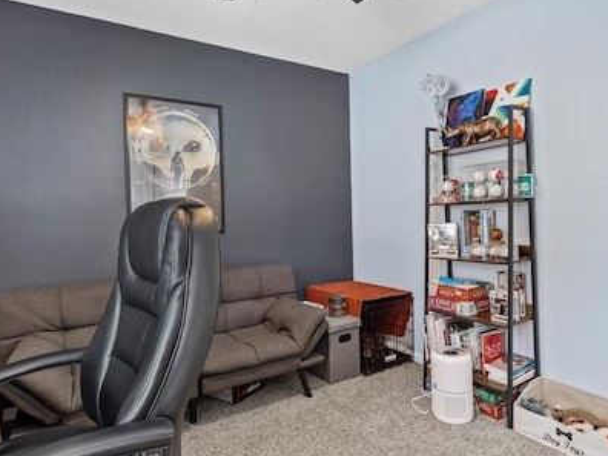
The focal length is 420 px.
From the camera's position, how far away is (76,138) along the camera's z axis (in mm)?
2873

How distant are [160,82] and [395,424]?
2785mm

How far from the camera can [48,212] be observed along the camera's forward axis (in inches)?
110

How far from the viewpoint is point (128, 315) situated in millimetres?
1340

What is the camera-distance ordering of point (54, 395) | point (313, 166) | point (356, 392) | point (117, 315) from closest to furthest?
point (117, 315)
point (54, 395)
point (356, 392)
point (313, 166)

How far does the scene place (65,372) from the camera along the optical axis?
2202mm

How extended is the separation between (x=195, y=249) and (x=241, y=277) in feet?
7.13

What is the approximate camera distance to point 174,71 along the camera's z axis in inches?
124

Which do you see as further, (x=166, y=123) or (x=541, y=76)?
(x=166, y=123)

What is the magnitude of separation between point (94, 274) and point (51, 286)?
26 cm

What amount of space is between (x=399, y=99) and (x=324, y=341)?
201 centimetres

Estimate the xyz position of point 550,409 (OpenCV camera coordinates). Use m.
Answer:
(1.39, 1.02, 2.29)

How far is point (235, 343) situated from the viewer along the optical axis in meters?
2.72

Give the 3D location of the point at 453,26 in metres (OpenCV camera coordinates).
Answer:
(1.06, -1.42, 2.87)

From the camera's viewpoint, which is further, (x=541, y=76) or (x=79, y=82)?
(x=79, y=82)

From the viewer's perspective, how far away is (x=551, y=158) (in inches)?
91.4

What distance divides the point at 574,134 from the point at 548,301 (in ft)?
3.16

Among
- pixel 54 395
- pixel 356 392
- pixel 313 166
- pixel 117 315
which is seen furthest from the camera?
pixel 313 166

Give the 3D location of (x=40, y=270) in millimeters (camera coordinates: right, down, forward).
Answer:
(-1668, 273, 2787)

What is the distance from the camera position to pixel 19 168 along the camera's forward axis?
8.91ft

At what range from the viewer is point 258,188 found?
351 centimetres

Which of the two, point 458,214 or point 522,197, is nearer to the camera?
point 522,197

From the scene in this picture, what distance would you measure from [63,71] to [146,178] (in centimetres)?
84
